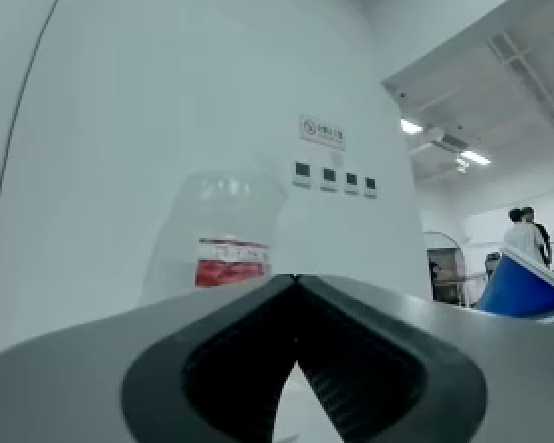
the surface at column 539, row 106 ↔ the surface at column 425, row 149 distance (cm) ... 234.1
the surface at column 257, row 36 minus the surface at column 30, row 108 depth (cm) ... 51.8
viewer distance to the surface at column 38, row 197 (cm) ... 67.6
the surface at column 326, row 48 depth from viewpoint (cm) ... 147.5
point-to-point distance the surface at column 257, row 36–the surface at column 30, row 108 (cm) ... 96.7
